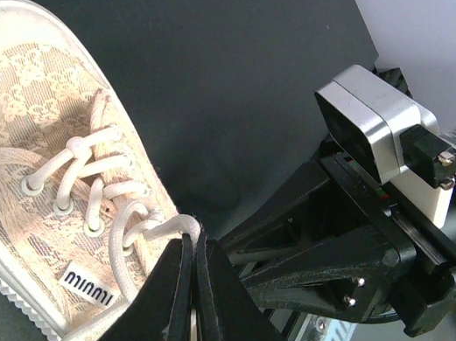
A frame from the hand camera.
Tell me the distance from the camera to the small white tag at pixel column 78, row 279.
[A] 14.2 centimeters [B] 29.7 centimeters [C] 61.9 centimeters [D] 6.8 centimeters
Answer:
A
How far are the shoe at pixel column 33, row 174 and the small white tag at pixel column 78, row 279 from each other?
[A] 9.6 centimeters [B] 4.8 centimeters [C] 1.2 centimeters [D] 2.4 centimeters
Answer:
B
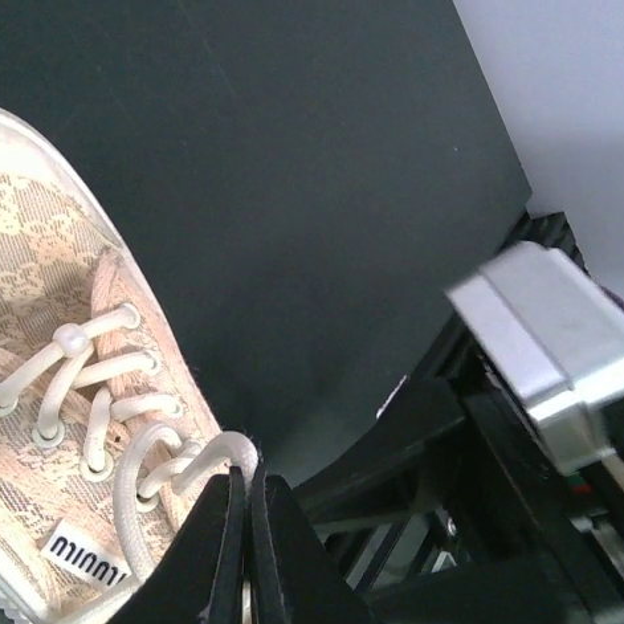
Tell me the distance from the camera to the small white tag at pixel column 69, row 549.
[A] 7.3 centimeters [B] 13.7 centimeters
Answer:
B
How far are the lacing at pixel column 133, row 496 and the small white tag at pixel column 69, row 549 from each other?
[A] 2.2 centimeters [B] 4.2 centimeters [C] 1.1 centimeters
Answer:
A
